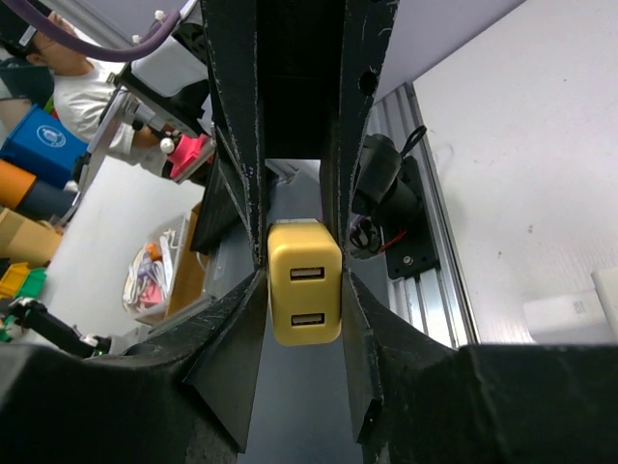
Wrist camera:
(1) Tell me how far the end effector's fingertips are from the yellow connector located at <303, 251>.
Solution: The yellow connector located at <303, 251> is 1.8 centimeters away.
